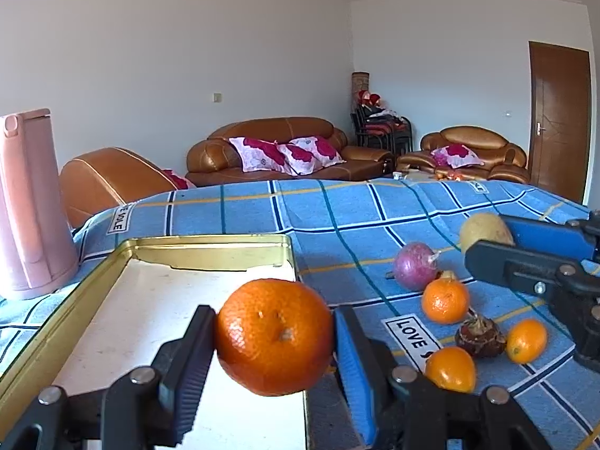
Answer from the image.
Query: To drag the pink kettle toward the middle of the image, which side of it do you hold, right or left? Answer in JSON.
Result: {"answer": "right"}
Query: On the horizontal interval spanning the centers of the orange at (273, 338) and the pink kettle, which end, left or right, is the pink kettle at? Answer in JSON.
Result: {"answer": "left"}
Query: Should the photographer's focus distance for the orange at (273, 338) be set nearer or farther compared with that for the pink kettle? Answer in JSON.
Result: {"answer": "nearer"}
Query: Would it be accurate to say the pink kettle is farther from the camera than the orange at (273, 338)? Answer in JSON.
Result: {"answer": "yes"}
